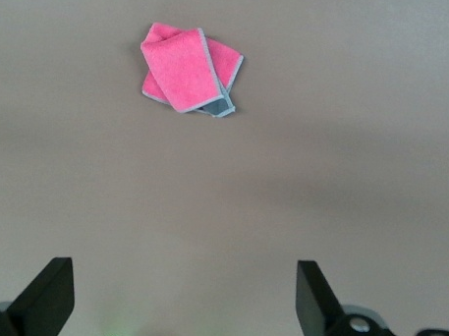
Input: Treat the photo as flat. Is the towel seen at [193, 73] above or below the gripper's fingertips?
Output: Above
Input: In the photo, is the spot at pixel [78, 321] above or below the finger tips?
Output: Below
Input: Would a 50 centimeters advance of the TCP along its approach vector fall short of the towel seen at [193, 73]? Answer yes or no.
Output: No
